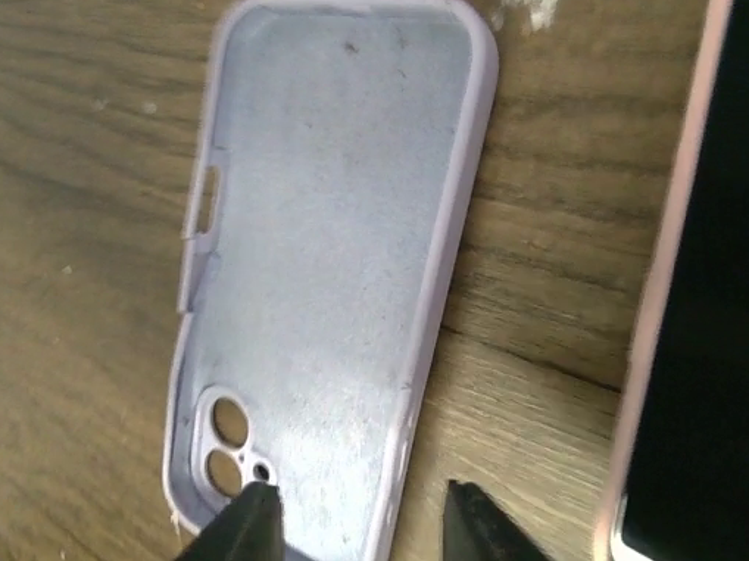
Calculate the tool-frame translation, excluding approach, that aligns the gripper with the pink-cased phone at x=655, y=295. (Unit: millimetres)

right: 52, up: 31

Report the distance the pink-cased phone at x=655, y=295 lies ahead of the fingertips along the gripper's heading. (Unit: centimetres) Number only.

2.2

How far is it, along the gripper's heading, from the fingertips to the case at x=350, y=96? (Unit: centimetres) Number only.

8.1

